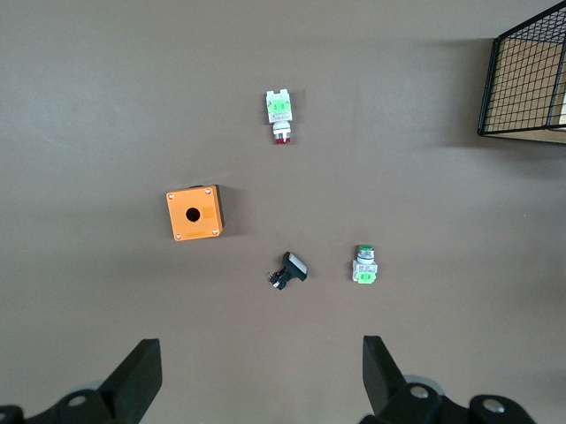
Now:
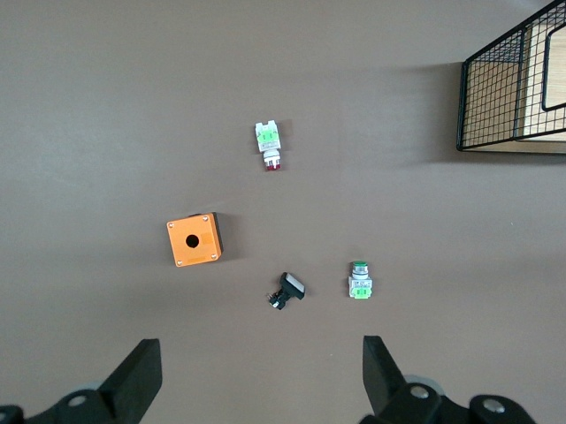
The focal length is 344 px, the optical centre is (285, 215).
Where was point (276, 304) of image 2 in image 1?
[276, 284]
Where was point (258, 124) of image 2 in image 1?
[269, 93]
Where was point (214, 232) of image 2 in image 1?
[216, 206]
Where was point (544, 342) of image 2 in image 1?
[542, 335]
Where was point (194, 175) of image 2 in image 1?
[197, 143]
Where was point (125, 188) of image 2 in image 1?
[121, 153]
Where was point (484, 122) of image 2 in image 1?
[512, 106]
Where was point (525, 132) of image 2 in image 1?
[561, 121]
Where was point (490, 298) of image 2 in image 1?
[494, 289]
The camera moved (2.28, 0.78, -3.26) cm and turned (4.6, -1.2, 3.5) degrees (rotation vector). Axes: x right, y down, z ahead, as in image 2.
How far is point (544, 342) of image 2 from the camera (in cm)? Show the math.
Same point in image 1: (542, 335)
Lens distortion: small
Corrected for the turn = (542, 335) rotated by (-4.6, 1.2, -3.5) degrees = (570, 352)
Disparity in x = 570 - 544 = 26 px
Pixels from centre = 570 - 285 = 285 px
Depth = (focal length * move right - pixels from centre * move ahead) / disparity = (344 * 2.28 - 285 * (-3.26)) / 26 = (784.32 - (-929.1)) / 26 = 1713.42 / 26 = 65.9 cm
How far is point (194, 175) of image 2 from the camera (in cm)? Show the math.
Same point in image 1: (197, 143)
Lens distortion: small
Corrected for the turn = (197, 143) rotated by (-4.6, 1.2, -3.5) degrees = (202, 177)
Disparity in x = 202 - 194 = 8 px, too small to triangulate
Depth by eye ≈ 61.1 cm
